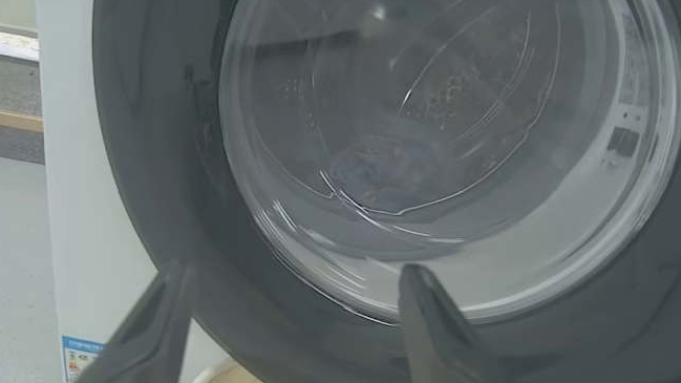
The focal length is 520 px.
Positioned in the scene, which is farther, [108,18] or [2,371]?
[2,371]

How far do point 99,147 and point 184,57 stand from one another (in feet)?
0.40

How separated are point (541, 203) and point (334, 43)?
24.3cm

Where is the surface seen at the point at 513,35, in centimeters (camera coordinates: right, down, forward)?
(14.1, -12.7, 43.4)

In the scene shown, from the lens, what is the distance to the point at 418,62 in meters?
0.45

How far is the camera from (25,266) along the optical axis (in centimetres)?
86.8

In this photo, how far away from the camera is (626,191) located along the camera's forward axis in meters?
0.47

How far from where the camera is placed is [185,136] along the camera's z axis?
1.374ft

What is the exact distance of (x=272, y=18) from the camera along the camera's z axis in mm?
416

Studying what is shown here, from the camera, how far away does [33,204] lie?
1.05m

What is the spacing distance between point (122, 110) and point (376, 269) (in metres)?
0.27

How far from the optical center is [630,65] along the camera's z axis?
42.5 centimetres

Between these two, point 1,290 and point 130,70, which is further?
point 1,290

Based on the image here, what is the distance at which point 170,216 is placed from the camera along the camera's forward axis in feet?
1.43

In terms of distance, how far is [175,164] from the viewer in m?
0.42

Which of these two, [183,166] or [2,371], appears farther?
[2,371]

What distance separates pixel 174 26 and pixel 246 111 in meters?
0.10

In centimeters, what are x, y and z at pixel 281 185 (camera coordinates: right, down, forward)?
(-5.7, -0.5, 49.2)

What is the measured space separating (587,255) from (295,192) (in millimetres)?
281

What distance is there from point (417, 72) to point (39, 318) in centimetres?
69.3

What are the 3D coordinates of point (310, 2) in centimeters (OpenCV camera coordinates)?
(-2.5, -15.0, 41.6)
